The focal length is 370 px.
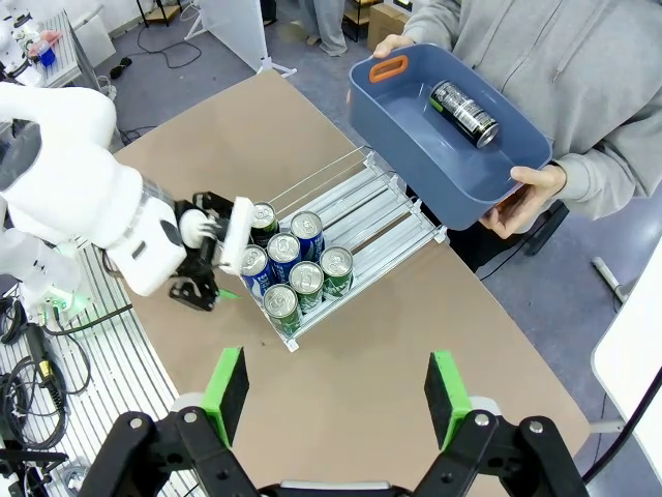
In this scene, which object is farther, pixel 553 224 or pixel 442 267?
pixel 553 224

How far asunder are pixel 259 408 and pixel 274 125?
0.630m

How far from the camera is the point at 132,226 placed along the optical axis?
1.065 feet

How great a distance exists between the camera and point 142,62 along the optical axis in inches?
87.87

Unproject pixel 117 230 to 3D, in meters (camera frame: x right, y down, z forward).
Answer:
(-0.200, -0.025, 0.311)

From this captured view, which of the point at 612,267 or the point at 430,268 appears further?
the point at 612,267

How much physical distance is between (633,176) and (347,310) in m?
0.568

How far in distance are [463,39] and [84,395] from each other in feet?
3.640

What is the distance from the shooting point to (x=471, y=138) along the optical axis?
1.770 feet

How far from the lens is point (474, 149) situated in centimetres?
55.9

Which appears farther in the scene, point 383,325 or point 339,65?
point 339,65

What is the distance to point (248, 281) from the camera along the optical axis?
583 millimetres

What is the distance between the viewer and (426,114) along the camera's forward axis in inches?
23.30

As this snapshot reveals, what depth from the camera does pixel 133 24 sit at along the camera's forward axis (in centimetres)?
243.8

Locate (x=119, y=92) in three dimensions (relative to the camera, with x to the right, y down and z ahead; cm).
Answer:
(-145.2, -113.4, 210.8)

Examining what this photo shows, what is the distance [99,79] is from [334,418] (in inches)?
107.38

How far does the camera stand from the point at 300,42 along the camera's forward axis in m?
2.250

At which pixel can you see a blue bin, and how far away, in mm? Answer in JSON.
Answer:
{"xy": [405, 157], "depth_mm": 493}
